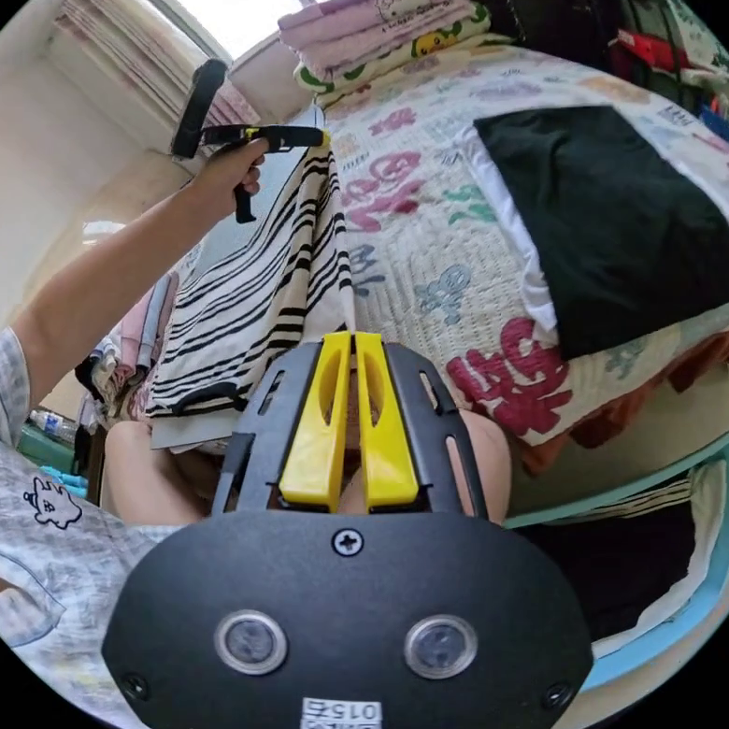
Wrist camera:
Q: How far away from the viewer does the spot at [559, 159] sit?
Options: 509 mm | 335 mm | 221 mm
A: 335 mm
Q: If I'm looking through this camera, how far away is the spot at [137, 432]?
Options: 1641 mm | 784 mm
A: 784 mm
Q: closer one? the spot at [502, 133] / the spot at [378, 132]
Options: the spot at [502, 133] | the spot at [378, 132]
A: the spot at [502, 133]
